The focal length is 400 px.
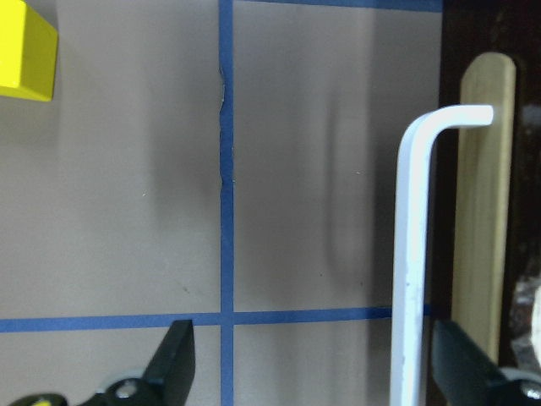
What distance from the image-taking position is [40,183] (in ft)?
0.923

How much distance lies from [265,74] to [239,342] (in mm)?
208

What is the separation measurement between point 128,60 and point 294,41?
0.121m

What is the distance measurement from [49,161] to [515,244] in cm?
29.3

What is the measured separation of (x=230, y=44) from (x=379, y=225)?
18.1 cm

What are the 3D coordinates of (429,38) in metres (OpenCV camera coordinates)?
(0.119, -0.128, 0.308)

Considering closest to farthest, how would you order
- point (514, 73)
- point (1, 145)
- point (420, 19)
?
point (514, 73) < point (1, 145) < point (420, 19)

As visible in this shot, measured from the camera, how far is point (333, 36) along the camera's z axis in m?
0.298

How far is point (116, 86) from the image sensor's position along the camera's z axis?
28.1 cm

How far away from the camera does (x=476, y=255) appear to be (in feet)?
0.638

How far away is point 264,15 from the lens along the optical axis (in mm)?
290

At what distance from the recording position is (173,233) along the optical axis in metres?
0.298

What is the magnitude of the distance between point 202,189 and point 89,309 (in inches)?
4.85

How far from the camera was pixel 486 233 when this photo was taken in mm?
188

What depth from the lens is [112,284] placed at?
29.6 centimetres

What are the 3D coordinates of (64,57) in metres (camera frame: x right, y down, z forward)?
(-0.148, -0.101, 0.275)

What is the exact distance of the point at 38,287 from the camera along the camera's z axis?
0.289 m

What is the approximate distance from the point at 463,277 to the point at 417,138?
0.093 metres

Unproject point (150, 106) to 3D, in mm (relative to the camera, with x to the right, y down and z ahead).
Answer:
(-92, -69, 286)

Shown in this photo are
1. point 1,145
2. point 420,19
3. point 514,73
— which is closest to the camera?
point 514,73

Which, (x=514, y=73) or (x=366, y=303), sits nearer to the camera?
(x=514, y=73)

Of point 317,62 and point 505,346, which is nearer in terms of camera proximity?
point 505,346

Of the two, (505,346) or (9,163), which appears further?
(9,163)
